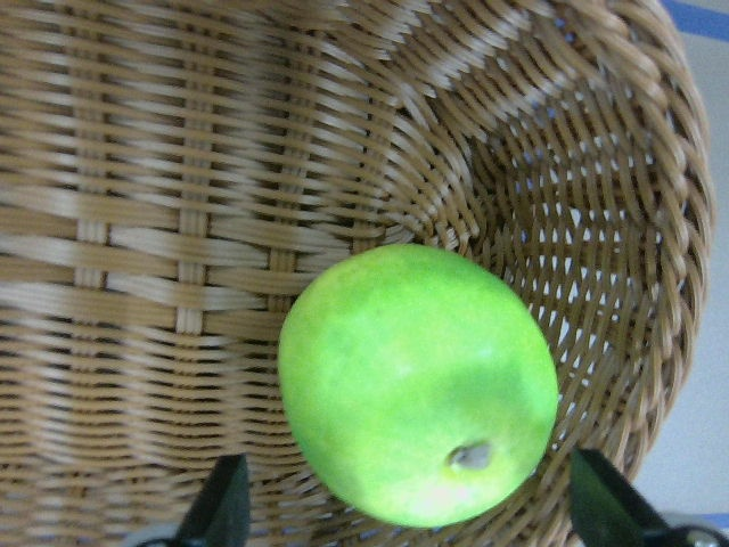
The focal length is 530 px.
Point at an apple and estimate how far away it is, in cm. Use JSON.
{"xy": [418, 378], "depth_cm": 13.5}
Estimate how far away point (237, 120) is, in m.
0.175
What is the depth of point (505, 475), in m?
0.144
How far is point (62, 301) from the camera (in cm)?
17.8
